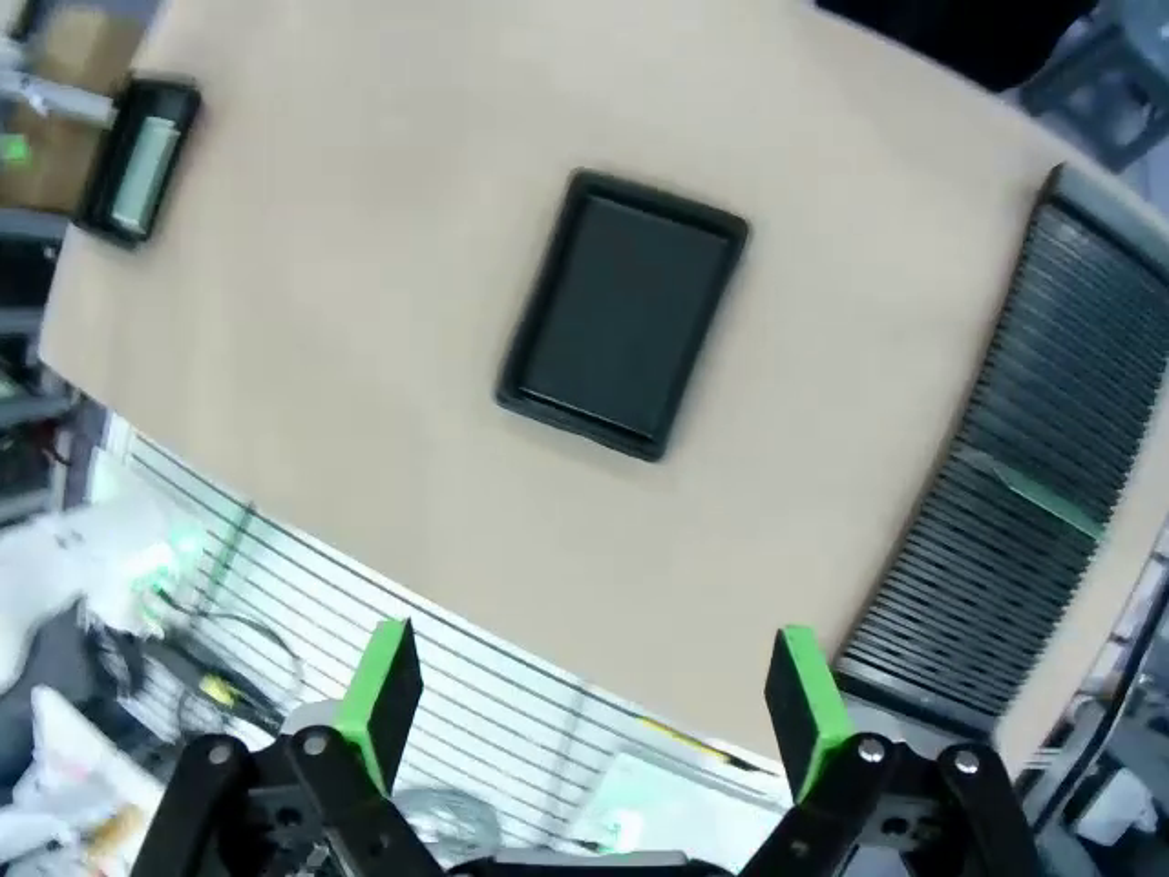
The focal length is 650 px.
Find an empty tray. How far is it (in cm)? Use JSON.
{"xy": [625, 311], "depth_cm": 49.3}
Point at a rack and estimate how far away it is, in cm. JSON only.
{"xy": [996, 530], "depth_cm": 45.2}
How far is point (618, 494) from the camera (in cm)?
51.5
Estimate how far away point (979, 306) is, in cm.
45.0
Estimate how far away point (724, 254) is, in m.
0.472
